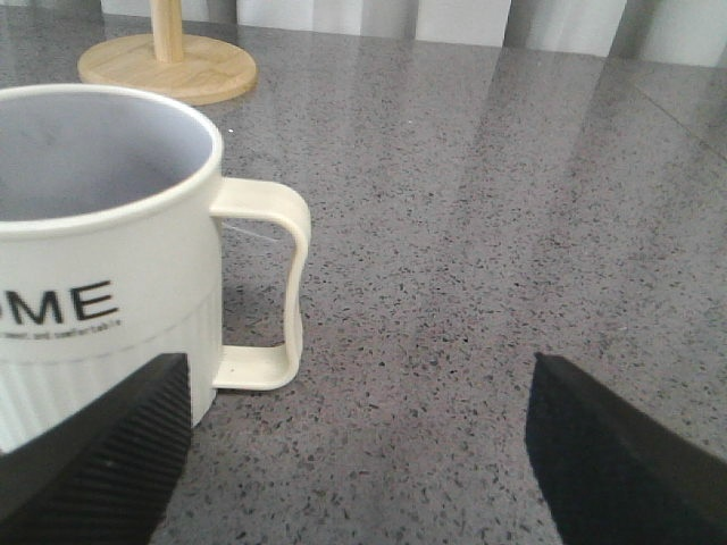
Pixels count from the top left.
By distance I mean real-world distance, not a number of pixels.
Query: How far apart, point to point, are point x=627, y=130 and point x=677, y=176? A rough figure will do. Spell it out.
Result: seventy-three millimetres
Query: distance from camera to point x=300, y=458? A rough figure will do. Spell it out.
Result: one hundred ninety-one millimetres
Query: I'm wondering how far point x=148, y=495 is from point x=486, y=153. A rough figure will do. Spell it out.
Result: three hundred forty-eight millimetres
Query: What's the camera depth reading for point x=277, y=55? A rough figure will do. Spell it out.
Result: five hundred twelve millimetres
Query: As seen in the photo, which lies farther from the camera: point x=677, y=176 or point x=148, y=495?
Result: point x=677, y=176
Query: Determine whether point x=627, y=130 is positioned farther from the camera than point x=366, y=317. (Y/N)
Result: Y
